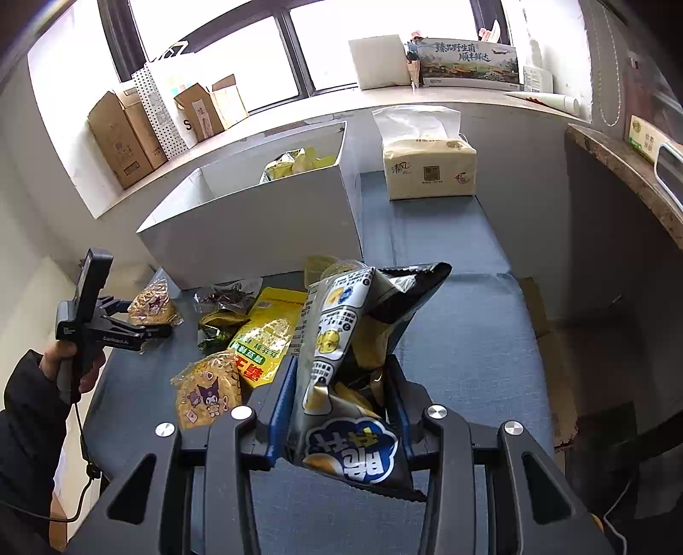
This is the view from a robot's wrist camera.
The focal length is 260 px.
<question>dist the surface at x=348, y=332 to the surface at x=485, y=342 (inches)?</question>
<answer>6.9 inches</answer>
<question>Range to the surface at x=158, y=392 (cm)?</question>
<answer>24.3 centimetres</answer>
